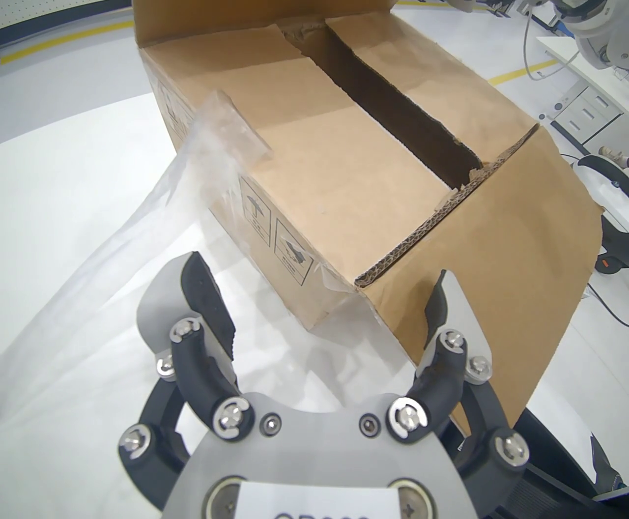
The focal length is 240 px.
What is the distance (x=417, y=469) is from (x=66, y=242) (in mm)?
368

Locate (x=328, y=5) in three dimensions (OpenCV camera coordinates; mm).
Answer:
(7, -265, 227)

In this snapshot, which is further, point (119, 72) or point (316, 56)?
point (119, 72)

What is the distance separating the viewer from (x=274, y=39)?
192 millimetres

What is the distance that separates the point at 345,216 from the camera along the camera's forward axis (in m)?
0.135

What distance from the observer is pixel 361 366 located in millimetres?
255

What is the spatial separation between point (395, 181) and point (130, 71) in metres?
1.845

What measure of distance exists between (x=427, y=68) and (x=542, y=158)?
0.149m

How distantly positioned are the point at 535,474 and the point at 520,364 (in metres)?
0.604

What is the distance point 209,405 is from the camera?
0.062m

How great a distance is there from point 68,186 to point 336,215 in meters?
0.355

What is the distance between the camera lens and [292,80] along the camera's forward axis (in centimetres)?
17.3

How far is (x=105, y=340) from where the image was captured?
21.7cm

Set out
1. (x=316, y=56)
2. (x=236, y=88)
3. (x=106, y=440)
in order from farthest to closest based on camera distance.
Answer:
1. (x=316, y=56)
2. (x=106, y=440)
3. (x=236, y=88)

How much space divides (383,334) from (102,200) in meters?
0.375

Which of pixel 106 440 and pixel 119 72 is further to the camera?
pixel 119 72

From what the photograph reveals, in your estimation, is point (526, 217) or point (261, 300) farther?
point (261, 300)

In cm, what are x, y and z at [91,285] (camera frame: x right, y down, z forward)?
(-23.8, 2.6, 23.1)

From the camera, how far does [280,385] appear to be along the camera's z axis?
0.766ft

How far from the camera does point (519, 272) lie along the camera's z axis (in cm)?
15.0

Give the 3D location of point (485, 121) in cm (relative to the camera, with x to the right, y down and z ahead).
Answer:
(16.0, -13.5, 21.9)

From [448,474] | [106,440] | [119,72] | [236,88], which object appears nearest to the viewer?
[448,474]

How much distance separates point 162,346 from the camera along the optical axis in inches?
3.16
